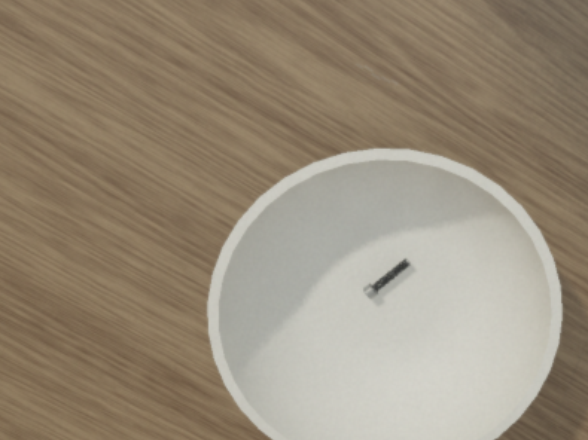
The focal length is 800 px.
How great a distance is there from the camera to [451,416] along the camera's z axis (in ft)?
0.801

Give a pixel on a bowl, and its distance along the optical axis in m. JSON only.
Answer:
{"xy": [398, 345], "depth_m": 0.255}

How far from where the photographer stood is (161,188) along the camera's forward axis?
0.250 metres

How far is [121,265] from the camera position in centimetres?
25.8

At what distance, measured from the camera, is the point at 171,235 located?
0.835 ft

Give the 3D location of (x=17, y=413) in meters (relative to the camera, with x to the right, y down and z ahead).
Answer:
(-0.093, 0.066, 0.276)

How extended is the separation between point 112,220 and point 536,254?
5.08 inches

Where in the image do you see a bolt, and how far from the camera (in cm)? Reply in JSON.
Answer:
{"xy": [386, 278], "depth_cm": 24.5}

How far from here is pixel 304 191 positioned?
0.752 feet

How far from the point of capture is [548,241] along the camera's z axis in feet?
0.807

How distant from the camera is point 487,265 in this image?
241 mm

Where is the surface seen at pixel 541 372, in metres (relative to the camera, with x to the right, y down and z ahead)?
(0.071, 0.044, 0.225)

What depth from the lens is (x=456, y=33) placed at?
0.758 feet
